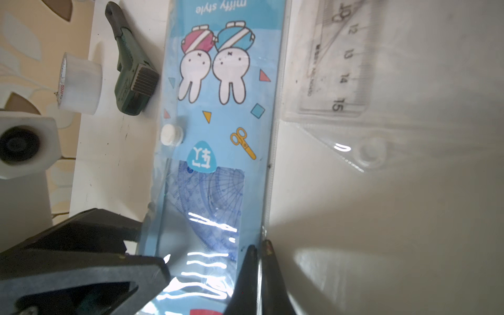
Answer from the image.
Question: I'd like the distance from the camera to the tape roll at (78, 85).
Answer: 29.7 cm

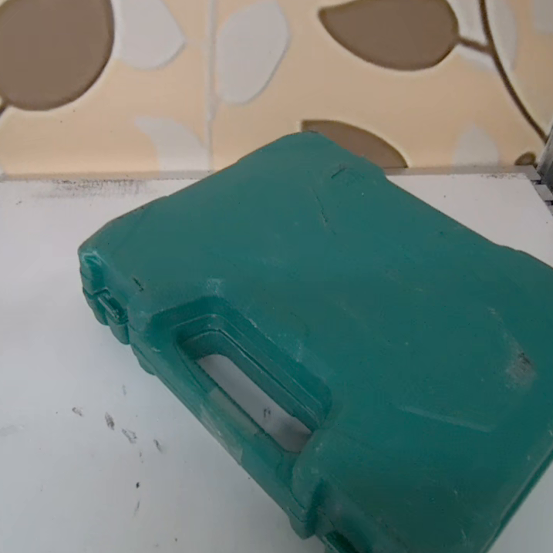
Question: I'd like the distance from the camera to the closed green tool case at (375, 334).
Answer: 24.8 cm

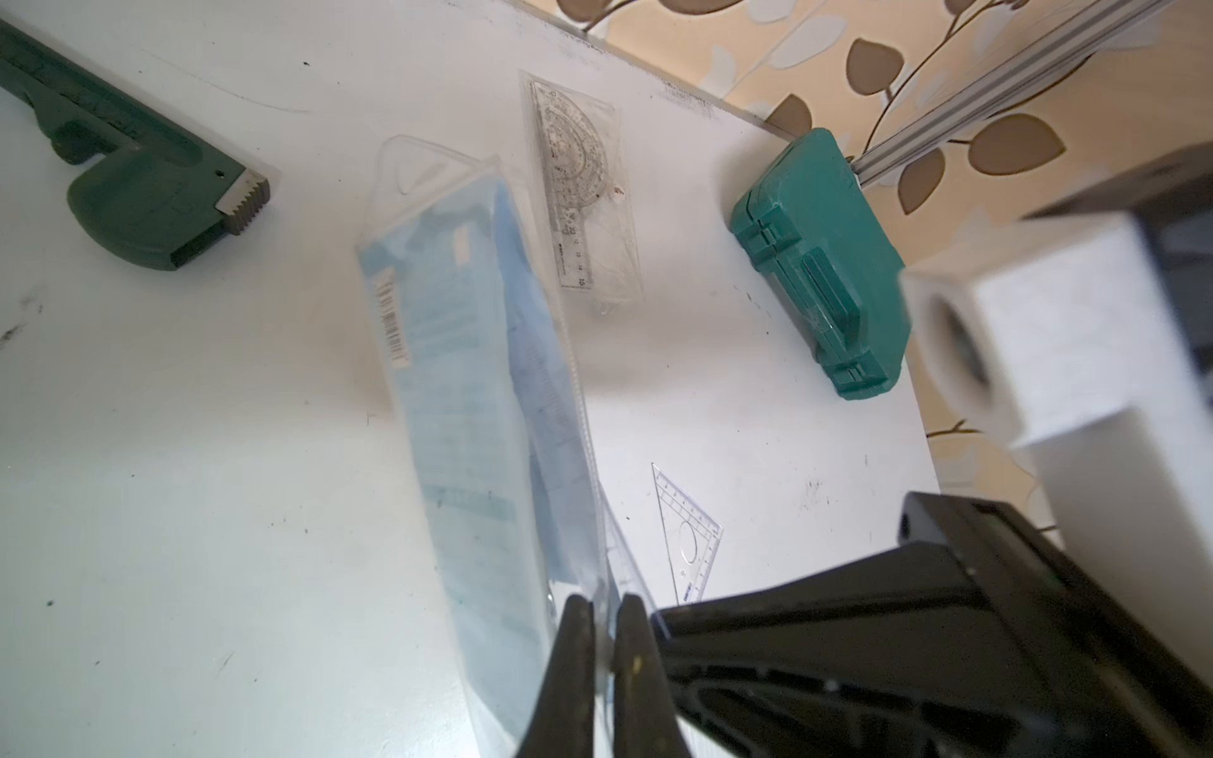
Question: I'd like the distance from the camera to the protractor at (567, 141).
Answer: 34.3 cm

